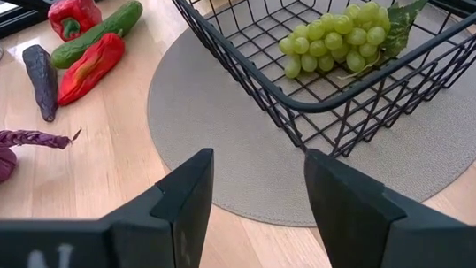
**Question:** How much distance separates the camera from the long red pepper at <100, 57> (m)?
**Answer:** It's 0.391 metres away.

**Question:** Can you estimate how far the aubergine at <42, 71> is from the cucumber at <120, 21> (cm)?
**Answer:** I'd say 13.3 centimetres.

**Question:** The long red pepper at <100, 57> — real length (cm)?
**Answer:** It comes to about 12.1 centimetres.

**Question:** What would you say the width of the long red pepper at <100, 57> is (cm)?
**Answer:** 3.7 centimetres or so.

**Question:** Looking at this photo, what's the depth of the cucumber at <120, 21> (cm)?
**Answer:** 44.1 centimetres.

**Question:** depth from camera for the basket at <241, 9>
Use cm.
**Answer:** Estimated at 43.4 centimetres.

